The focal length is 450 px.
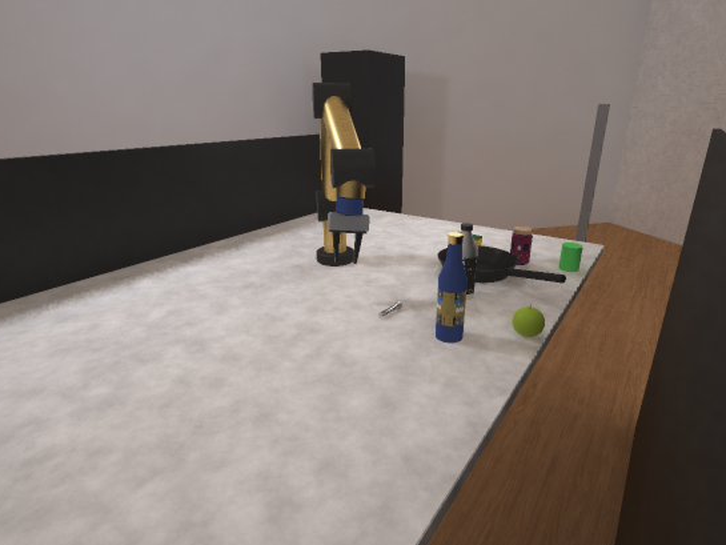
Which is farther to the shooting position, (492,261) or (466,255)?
(492,261)

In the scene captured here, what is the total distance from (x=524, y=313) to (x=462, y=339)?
0.141 meters

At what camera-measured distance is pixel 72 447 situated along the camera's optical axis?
0.682 m

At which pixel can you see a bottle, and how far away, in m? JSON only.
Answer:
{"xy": [452, 293], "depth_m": 0.906}

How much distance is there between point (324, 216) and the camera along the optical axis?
1.357 metres

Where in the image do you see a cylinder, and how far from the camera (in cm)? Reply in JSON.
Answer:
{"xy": [570, 257], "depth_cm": 132.0}

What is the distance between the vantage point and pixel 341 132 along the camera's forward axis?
111.3 centimetres

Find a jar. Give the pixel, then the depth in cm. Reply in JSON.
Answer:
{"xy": [521, 244], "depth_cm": 136.6}

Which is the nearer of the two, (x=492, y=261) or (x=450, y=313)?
(x=450, y=313)

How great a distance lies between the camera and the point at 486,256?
4.669 feet

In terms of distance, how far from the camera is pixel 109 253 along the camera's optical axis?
136.1 centimetres

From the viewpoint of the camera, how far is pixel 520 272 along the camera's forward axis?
1203 millimetres

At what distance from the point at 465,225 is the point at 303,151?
1.046 metres

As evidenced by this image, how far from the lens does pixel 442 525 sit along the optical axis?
1.349 meters

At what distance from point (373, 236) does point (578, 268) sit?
730 millimetres

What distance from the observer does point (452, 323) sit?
92.9cm

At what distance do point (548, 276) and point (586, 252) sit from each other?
486mm

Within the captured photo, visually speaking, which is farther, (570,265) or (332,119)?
(570,265)

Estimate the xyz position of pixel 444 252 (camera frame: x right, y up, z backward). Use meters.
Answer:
(0.257, 0.063, -1.402)

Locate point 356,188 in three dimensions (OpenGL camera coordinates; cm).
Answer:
(-1.4, 20.0, -107.1)
